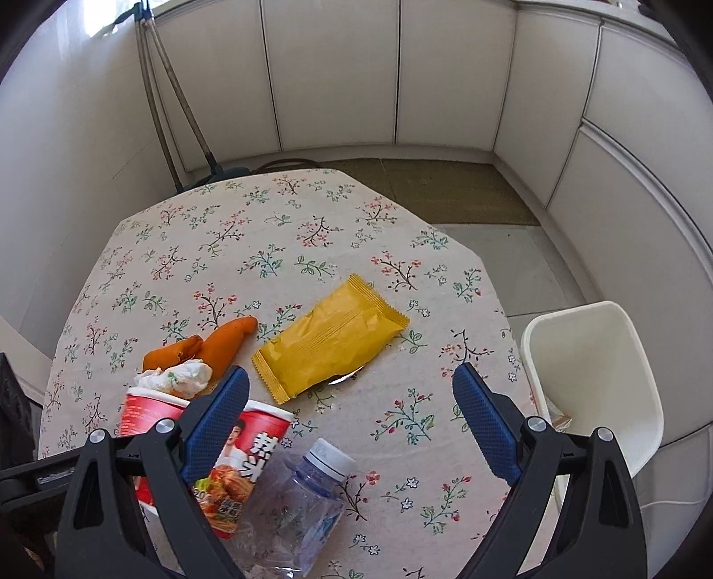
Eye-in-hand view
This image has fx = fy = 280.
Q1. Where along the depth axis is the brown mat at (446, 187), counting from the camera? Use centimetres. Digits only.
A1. 79.7

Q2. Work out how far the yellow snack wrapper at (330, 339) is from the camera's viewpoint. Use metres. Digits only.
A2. 0.211

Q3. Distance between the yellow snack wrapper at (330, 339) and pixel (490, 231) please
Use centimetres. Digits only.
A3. 64.9

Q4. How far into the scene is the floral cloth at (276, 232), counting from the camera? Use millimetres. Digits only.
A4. 306

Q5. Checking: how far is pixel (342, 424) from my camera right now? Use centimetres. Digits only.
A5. 18.9

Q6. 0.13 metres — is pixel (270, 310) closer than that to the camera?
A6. nope

